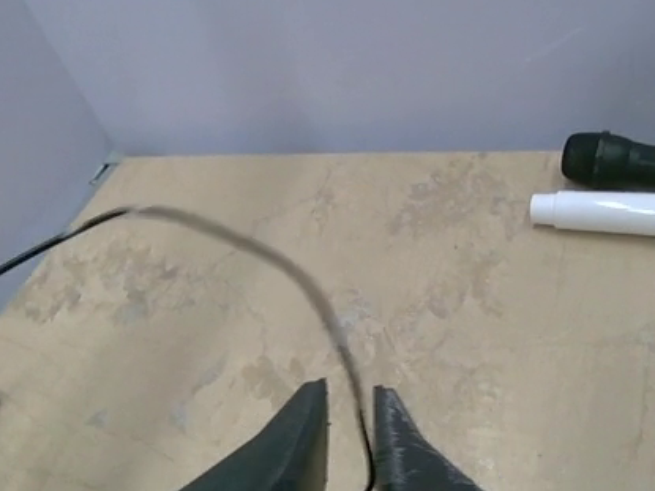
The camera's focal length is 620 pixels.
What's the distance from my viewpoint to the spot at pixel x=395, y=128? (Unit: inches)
about 25.7 in

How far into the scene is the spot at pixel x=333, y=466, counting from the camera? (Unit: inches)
about 4.1 in

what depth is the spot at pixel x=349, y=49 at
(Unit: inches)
about 23.9 in

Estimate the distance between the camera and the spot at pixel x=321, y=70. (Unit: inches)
about 24.9 in

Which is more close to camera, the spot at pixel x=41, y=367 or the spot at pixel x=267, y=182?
the spot at pixel x=41, y=367

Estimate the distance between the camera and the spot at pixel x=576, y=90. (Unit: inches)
about 21.9 in

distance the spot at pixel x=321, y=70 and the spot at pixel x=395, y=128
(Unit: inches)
about 3.8 in

